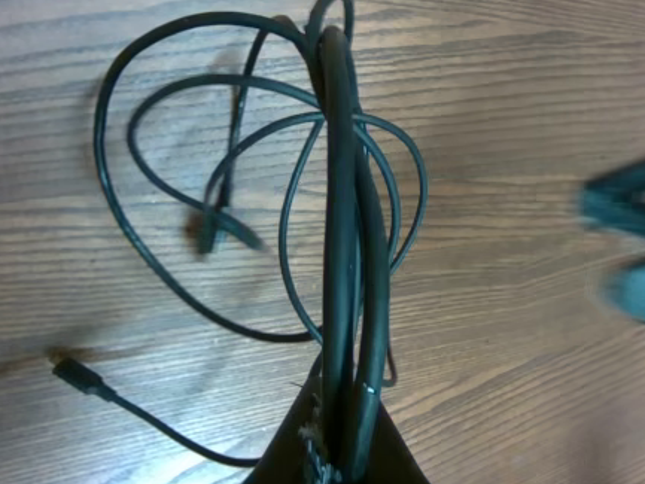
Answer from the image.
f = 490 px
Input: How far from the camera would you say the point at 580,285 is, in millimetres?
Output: 437 millimetres.
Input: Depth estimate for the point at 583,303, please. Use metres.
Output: 0.44 metres.
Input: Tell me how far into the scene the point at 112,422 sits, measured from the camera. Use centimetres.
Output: 29 centimetres.
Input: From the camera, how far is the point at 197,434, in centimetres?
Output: 31 centimetres.
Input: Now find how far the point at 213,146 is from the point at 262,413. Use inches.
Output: 7 inches.
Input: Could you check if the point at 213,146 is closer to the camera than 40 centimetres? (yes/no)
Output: Yes.
